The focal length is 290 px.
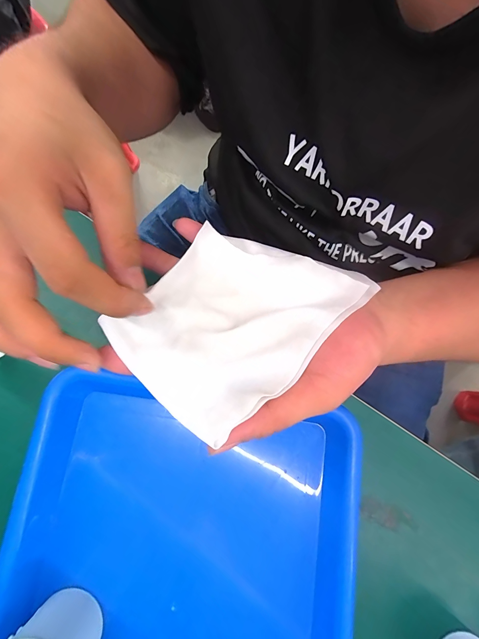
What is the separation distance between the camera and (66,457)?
8.90 inches

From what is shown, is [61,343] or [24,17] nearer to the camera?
[61,343]

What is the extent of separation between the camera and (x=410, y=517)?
0.246 metres

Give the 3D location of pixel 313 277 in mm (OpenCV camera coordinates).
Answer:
(51, -29, 200)

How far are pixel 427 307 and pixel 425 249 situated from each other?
52mm

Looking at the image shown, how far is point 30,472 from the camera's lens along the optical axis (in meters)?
0.216

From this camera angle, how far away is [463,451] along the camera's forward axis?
2.327 ft

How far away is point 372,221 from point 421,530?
25.8cm

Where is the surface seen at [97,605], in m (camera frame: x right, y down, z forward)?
(-0.107, 0.215, 0.220)

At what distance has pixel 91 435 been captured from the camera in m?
0.238

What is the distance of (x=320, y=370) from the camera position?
0.154 m

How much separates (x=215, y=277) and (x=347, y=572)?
0.754ft

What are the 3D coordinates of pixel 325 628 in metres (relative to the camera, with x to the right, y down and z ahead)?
(0.061, 0.219, 0.207)

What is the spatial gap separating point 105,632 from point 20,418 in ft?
0.592

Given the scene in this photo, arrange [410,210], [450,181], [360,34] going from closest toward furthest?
[360,34]
[450,181]
[410,210]

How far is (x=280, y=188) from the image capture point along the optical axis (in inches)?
9.93

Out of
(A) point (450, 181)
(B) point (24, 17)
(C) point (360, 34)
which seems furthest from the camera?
(B) point (24, 17)

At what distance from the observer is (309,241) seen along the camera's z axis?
0.283m

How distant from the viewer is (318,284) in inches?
7.71

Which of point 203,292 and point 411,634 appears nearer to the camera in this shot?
point 203,292

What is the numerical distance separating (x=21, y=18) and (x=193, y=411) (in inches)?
37.89

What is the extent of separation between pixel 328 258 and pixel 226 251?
130 mm

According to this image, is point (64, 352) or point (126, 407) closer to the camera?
point (64, 352)
